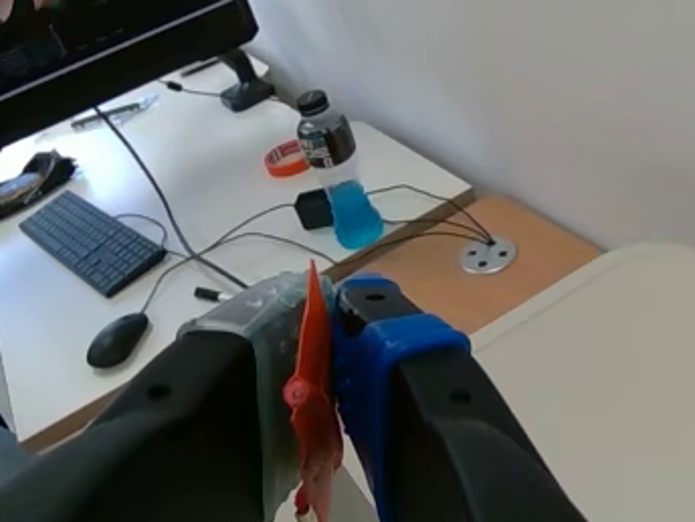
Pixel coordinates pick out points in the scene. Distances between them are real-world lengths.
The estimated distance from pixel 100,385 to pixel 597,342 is 0.712 meters.
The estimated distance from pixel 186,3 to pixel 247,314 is 1.371 meters.
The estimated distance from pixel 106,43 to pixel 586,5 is 0.871 meters.
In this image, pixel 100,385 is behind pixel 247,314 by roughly 0.934 meters.
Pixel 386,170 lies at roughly 1.264 meters from the camera.
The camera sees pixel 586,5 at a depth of 0.786 meters.
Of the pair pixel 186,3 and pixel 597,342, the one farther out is pixel 186,3.
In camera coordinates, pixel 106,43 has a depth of 1.364 meters.
